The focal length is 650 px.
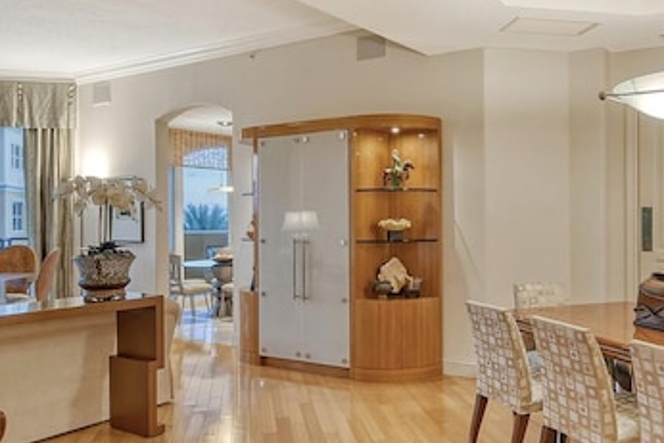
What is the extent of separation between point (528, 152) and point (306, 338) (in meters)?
2.37

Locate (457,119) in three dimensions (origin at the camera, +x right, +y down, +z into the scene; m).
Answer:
(1.02, -0.82, 5.22)

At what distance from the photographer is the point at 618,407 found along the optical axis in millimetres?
2687

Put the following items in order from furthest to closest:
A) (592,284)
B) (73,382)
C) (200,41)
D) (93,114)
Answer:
(93,114) → (200,41) → (592,284) → (73,382)

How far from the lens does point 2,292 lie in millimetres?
6917

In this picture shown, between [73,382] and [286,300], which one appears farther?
[286,300]

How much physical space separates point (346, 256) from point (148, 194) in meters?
1.80

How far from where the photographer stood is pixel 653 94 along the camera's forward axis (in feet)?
9.86

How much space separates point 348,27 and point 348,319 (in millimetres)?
2498

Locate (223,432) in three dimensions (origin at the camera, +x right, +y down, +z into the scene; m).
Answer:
(-0.64, 1.26, 3.95)

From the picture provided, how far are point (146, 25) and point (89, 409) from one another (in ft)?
11.4

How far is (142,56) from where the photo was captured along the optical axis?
23.4 feet

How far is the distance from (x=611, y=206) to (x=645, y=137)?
614 mm

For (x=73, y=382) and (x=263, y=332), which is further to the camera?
(x=263, y=332)

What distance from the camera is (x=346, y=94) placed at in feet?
18.7

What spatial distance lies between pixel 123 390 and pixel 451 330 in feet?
8.33

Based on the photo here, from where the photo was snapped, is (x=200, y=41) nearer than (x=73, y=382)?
No

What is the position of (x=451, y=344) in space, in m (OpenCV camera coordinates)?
(0.98, 1.00, 5.24)

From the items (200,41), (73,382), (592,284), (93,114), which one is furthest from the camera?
(93,114)

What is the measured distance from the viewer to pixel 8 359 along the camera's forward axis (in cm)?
371

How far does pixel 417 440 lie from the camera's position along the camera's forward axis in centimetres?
371

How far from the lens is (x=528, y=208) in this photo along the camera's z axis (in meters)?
5.16

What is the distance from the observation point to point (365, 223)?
5.26m
